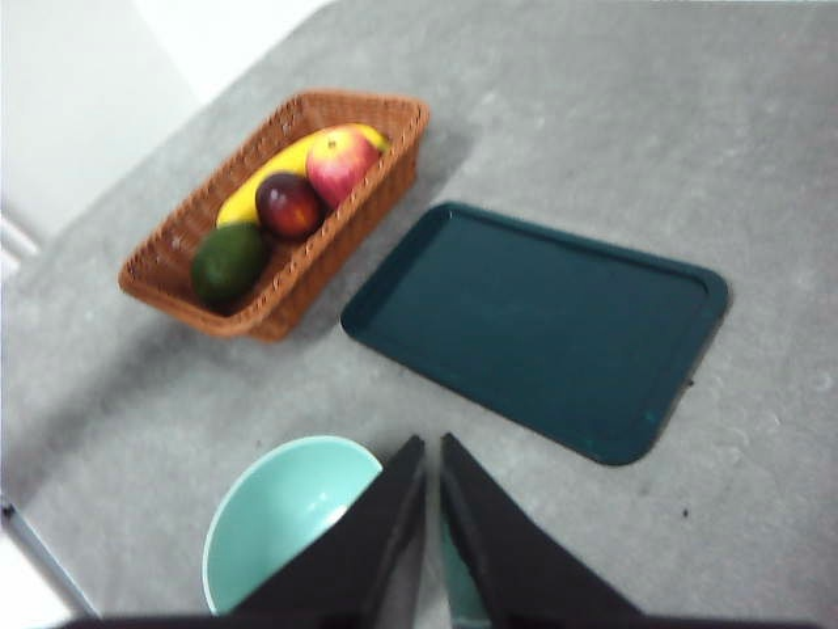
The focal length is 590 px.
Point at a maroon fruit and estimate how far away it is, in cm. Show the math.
Location: (287, 203)
Opposite edges: (267, 227), (310, 184)
Span in pixels = √((310 − 267)² + (227 − 184)²) = 61 px
Physical span ≈ 5.7 cm
Depth = focal length × physical span / span in pixels = 590 × 5.7 / 61 = 55.1 cm
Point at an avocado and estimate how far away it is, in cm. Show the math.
Location: (231, 264)
Opposite edges: (193, 289), (262, 237)
Span in pixels = √((262 − 193)² + (289 − 237)²) = 86 px
Physical span ≈ 7.5 cm
Depth = focal length × physical span / span in pixels = 590 × 7.5 / 86 = 51.5 cm
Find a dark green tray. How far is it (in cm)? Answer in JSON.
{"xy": [544, 329], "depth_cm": 43.3}
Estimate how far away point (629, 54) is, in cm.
61.1
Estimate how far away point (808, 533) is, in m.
0.312
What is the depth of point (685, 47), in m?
0.588
